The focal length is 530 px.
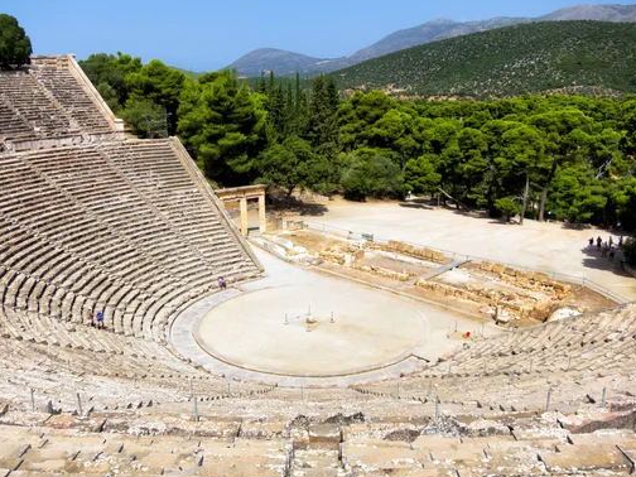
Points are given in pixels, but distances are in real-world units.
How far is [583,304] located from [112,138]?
27.4m

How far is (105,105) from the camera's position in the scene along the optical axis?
3637 centimetres

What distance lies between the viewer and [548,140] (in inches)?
1449

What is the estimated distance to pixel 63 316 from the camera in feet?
55.9

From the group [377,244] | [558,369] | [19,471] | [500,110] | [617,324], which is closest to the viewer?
[19,471]

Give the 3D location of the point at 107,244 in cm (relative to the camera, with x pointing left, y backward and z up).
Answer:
(899, -2229, -24)

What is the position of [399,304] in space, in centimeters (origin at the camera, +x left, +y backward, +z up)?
(-337, -2214, -276)

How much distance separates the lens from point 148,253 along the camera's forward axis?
75.7 feet

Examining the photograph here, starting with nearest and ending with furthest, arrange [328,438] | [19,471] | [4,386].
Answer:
[19,471]
[328,438]
[4,386]

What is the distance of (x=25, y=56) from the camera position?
37.0 meters

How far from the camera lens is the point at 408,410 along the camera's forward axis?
953cm

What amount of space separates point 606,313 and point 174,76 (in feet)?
120

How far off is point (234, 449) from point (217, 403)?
538 cm

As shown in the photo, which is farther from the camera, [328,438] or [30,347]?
[30,347]

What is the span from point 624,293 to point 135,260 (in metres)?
21.5

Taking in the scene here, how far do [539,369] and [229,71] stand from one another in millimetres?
36303

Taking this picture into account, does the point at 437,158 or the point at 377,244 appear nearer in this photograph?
the point at 377,244

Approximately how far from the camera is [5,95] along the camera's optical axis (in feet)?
107

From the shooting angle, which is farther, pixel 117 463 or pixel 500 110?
pixel 500 110

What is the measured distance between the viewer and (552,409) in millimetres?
8706

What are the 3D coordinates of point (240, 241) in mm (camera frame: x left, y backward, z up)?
(3937, -26666, -162)

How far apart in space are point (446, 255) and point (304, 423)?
74.8 ft

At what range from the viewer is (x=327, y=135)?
48.2 meters
